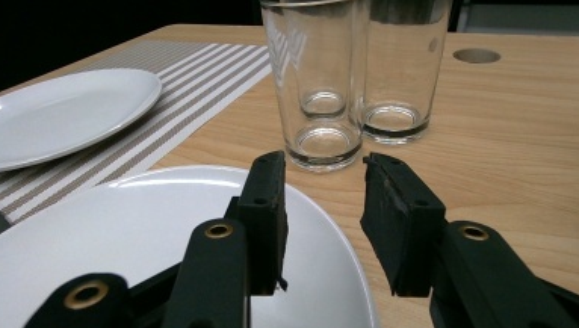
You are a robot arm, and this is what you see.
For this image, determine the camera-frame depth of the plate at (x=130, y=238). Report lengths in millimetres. 189
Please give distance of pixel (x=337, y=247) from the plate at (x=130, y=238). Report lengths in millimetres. 120
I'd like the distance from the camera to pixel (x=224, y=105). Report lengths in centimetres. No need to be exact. 33
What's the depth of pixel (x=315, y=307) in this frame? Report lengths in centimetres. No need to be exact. 14
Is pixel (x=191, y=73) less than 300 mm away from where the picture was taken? Nope
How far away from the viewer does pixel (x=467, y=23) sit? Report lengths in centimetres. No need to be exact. 154
